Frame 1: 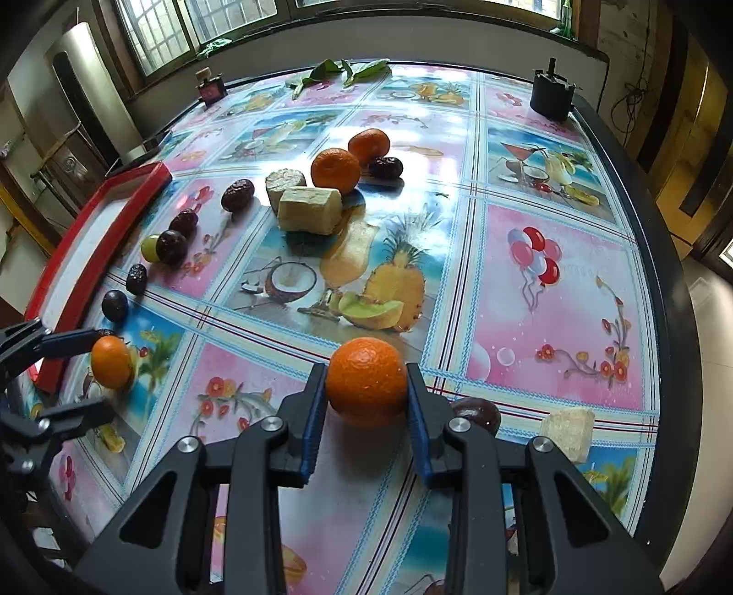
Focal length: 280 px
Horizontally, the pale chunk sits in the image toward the right.
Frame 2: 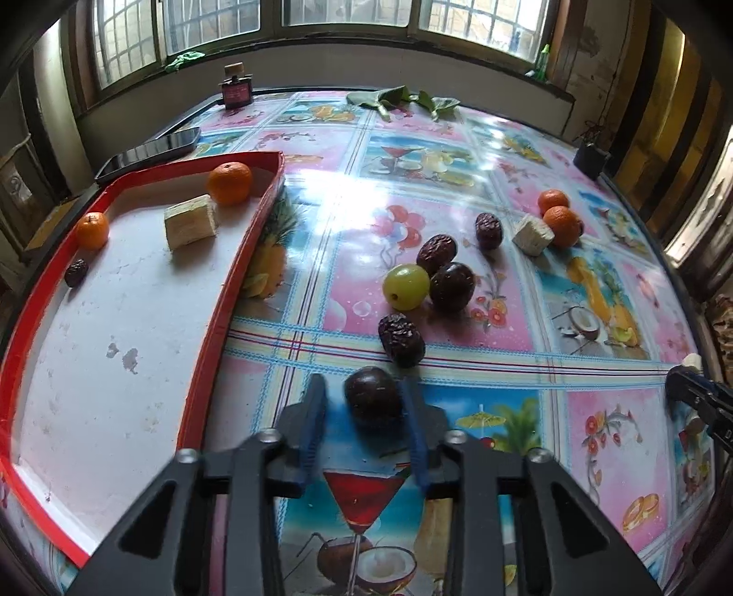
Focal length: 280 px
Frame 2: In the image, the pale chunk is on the left.
